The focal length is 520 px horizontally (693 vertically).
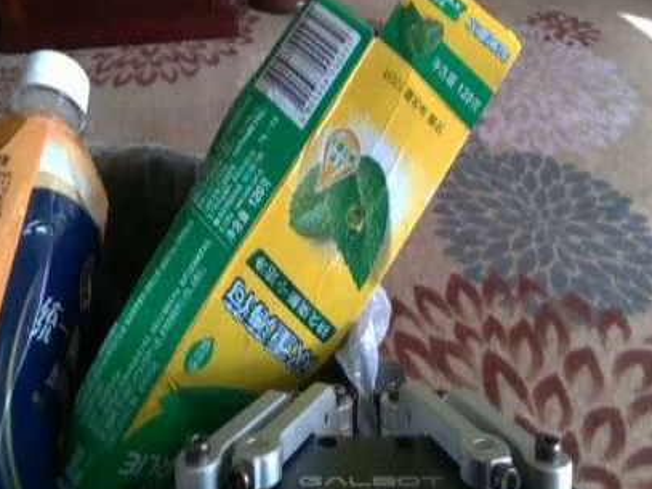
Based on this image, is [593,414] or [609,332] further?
[609,332]

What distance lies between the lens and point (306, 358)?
0.174 meters

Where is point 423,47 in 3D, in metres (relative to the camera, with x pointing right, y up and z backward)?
(0.033, 0.049, -0.171)

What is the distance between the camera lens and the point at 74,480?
0.173 m

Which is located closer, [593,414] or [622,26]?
[593,414]

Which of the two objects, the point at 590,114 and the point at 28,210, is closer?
the point at 28,210

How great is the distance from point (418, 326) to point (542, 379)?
166mm

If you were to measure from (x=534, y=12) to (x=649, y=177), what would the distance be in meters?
0.669

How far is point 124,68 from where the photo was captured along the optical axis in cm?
123.9

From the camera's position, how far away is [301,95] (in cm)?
16.9

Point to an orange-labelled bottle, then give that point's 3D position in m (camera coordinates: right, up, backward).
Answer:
(2,326), at (-0.104, -0.020, -0.169)

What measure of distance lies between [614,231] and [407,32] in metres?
0.830

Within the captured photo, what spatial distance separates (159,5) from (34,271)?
1.264 metres

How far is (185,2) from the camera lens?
4.310 feet

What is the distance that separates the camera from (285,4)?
1.431 metres

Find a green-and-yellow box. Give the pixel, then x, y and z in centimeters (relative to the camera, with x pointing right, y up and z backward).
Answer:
(306, 214), at (-0.6, 0.7, -16.8)

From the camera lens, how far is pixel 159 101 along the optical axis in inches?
44.61

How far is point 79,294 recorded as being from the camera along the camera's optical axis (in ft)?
0.644

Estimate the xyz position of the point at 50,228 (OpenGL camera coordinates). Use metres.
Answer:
(-0.098, 0.004, -0.187)
